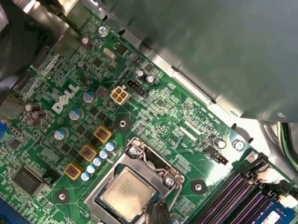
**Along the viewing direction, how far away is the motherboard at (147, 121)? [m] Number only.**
0.173

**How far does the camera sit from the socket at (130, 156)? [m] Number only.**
0.171

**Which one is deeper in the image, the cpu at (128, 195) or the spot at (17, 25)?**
cpu at (128, 195)

